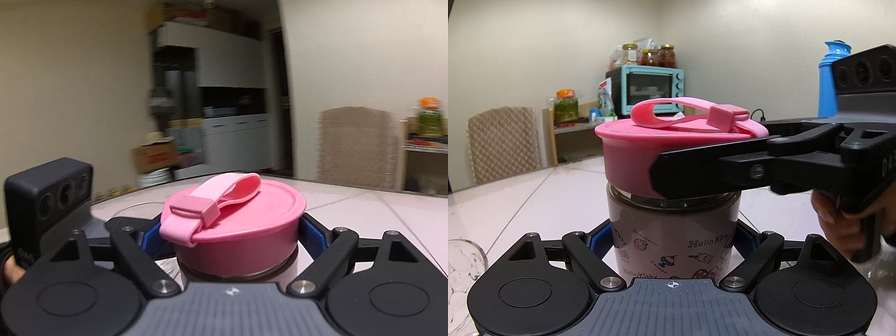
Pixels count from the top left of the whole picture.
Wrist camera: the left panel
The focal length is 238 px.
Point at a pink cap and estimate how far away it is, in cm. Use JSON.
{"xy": [236, 224], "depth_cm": 11.2}
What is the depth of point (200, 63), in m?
2.368
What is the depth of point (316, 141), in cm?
140.1
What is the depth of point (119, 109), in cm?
210.1
